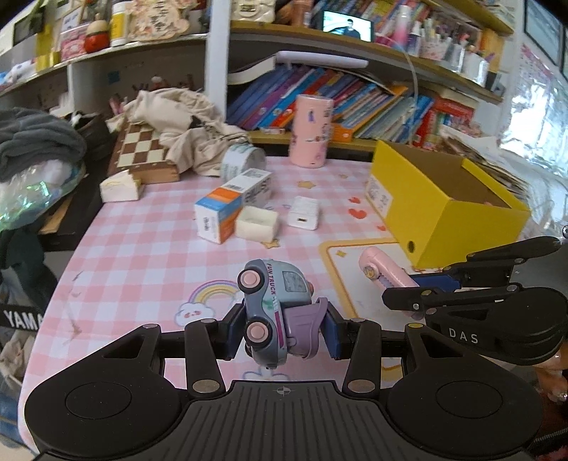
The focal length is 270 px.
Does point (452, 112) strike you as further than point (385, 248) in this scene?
Yes

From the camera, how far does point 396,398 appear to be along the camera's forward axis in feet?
0.17

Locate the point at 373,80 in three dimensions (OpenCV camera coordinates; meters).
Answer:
(0.257, -0.476, 0.630)

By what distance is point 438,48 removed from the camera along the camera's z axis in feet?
1.64

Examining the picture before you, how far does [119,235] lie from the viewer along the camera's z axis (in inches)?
13.88

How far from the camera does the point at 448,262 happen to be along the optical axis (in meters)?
0.36

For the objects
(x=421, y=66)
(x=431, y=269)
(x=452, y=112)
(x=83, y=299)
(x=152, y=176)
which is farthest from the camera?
(x=452, y=112)

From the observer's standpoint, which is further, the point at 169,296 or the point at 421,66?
the point at 421,66

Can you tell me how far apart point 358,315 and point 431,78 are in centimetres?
89.7

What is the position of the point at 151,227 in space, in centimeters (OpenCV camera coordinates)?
(-20.6, -2.7, 37.3)

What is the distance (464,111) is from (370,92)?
1.378 ft

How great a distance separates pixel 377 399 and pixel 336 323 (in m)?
0.05

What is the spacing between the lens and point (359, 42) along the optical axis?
1.630 feet

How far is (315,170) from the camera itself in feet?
1.96

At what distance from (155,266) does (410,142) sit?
2.784 ft

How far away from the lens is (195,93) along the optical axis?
52.1cm

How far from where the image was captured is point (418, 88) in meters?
0.76
